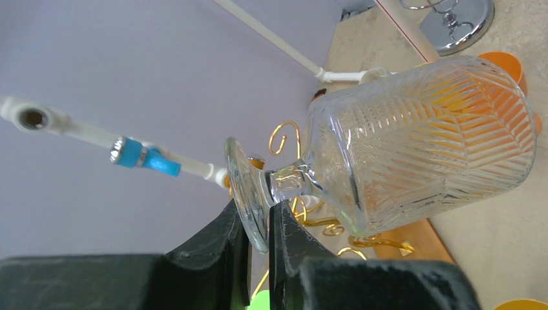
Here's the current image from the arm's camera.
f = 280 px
The extra depth of the spot at [240, 103] over the spot at [373, 273] is 72.1cm.
The spot at [371, 196] and the spot at [240, 103] are 68.3cm apart.
From the lens, the spot at [39, 19] is about 50.5cm away.
Judging by eye, the spot at [371, 196] is 10.2cm from the camera.
The camera's distance to the spot at [474, 236] comes out to 45.6cm.
The range from the camera to the spot at [56, 206] is 53.6cm.
